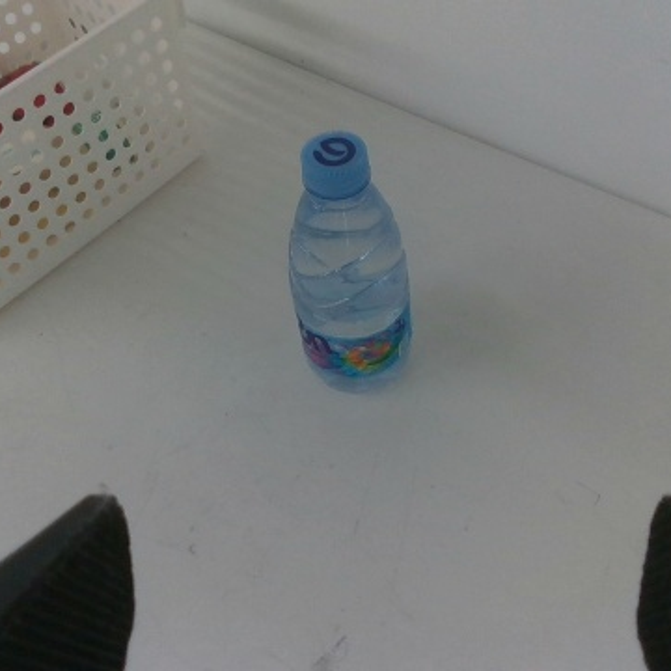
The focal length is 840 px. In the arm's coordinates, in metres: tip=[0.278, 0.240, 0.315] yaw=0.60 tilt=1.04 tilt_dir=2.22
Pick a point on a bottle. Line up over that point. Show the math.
Bottle: at (353, 271)
Going straight down, the gripper lands: below the image
Offset right in the image ≈ -0.017 m
Offset up in the image ≈ 0.238 m
Image right, in the arm's axes = (cos(yaw), sin(yaw)) = (cos(0.60), sin(0.60)) = (0.825, 0.565)
Image up, in the arm's axes = (-sin(yaw), cos(yaw)) = (-0.565, 0.825)
Move = offset right × image right + offset up × image up = -0.017 × (0.825, 0.565) + 0.238 × (-0.565, 0.825) = (-0.148, 0.187) m
Target = tip + move = (0.278, 0.240) + (-0.148, 0.187) = (0.130, 0.427) m
Distance to move = √((-0.148)² + 0.187²) = 0.238 m
Lined up to begin with (within 0.02 m)? 0.238 ≥ 0.02, so no
